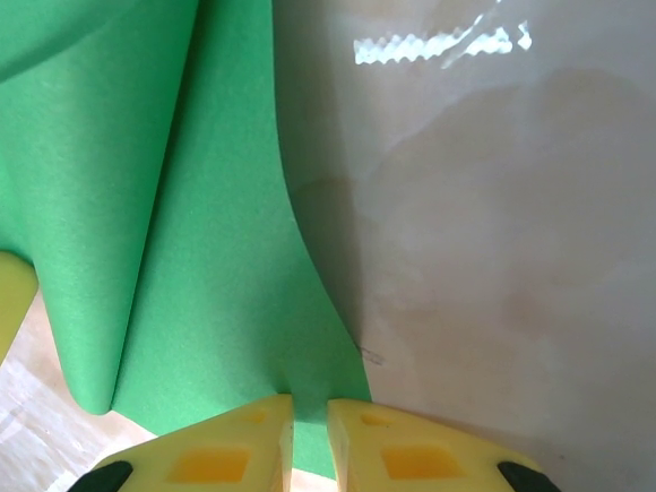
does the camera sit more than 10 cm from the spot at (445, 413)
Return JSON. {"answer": false}
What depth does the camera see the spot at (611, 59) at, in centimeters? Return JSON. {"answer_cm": 4.4}
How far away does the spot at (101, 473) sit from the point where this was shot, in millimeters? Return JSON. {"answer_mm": 60}
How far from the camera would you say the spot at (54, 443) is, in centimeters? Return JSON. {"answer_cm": 18.9}
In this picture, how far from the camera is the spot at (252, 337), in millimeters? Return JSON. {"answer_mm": 88}
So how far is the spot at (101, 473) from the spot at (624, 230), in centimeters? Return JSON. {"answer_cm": 7.3}
